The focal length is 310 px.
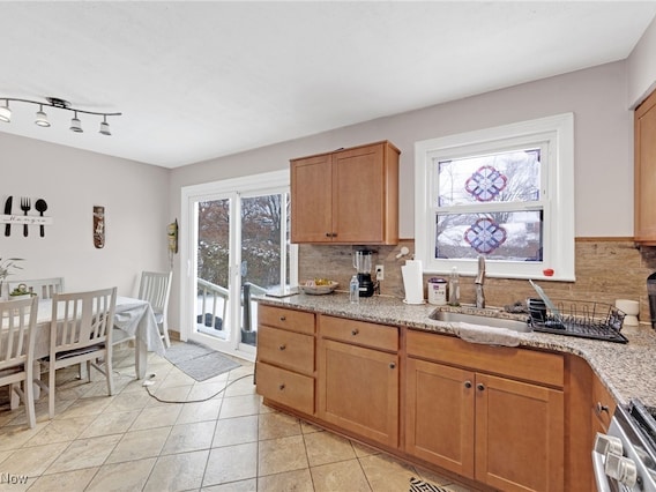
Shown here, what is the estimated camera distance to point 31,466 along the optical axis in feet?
6.24

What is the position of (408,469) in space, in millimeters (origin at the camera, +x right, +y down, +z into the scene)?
(490, 1357, 1861)

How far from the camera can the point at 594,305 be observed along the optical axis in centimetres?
186

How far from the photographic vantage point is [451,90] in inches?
86.8

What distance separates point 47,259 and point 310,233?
300 centimetres

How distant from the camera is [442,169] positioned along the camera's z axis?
246 cm

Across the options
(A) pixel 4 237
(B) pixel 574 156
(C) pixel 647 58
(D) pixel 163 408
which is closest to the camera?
(C) pixel 647 58

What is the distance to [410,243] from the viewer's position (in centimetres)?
253

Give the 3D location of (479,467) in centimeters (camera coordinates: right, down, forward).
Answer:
(80, 116, 161)

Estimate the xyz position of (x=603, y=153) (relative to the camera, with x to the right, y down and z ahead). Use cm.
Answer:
(169, -57, 186)

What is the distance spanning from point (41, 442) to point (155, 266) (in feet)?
8.30

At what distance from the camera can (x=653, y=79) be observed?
1.48 metres

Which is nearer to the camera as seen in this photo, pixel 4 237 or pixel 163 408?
pixel 163 408

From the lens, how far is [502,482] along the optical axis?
1.55m

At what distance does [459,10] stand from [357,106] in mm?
1099

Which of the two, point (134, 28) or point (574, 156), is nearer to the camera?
point (134, 28)

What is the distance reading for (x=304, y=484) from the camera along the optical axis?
1.76 meters

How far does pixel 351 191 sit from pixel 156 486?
7.42 ft

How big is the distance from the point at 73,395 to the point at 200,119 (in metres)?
2.69

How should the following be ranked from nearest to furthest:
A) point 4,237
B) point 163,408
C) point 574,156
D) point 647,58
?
point 647,58 → point 574,156 → point 163,408 → point 4,237

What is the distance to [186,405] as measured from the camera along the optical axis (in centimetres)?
261

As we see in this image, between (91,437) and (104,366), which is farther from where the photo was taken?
(104,366)

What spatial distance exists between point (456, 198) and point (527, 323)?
1.05 metres
